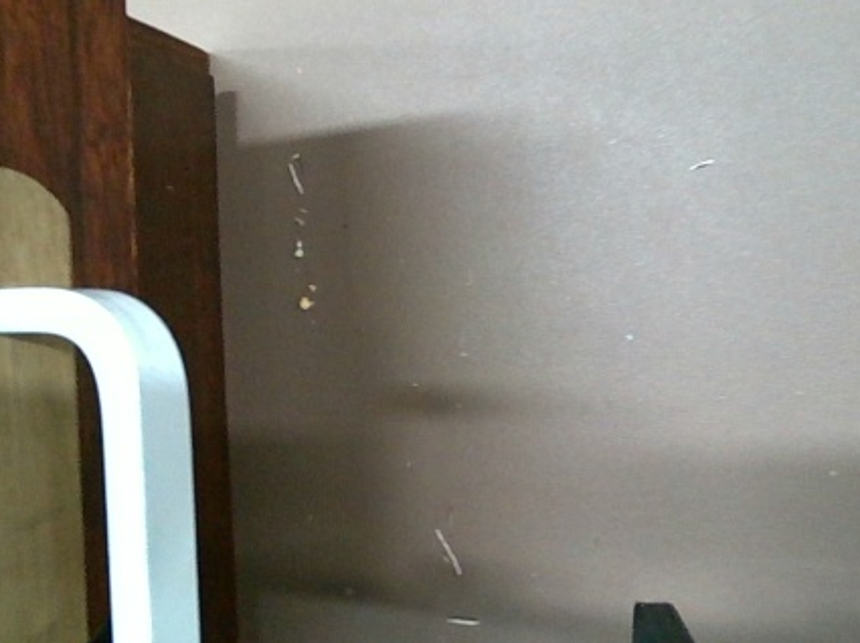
(1) the handle at 142,516 relative to the jaws, all three axes please
Report lengths in cm. Leave out the unit. Positive means right and down and forward.
Solution: -3.9, -3.5, -3.8
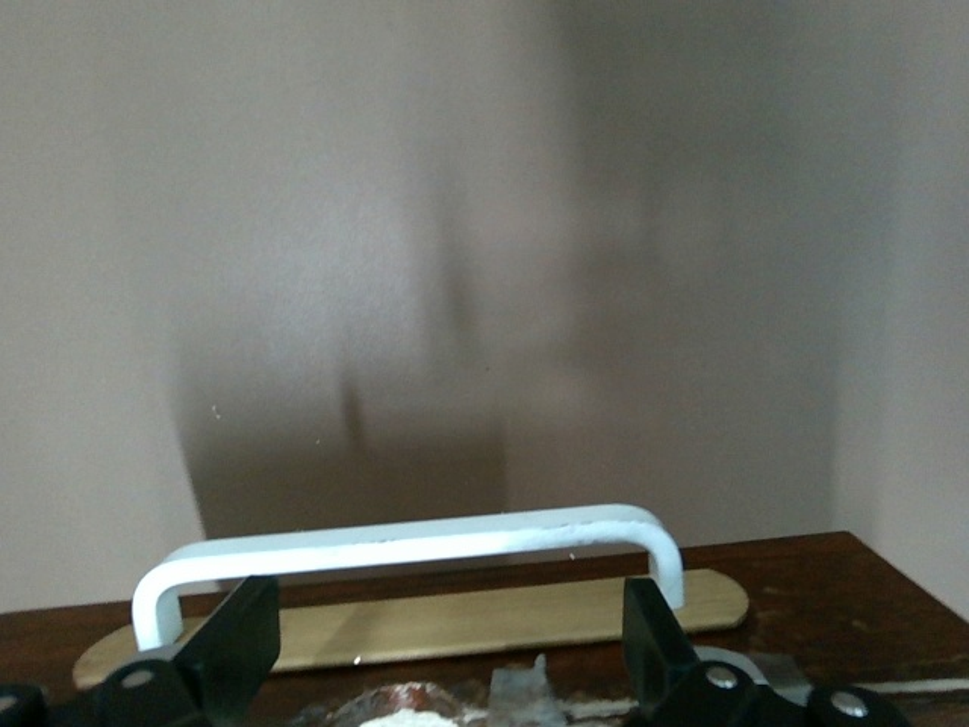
(2) the handle at 411,547 relative to the jaws, all three axes please
Report lengths in cm. Leave out the unit. Positive means right and down and forward.
Solution: -1.3, -0.9, +1.0
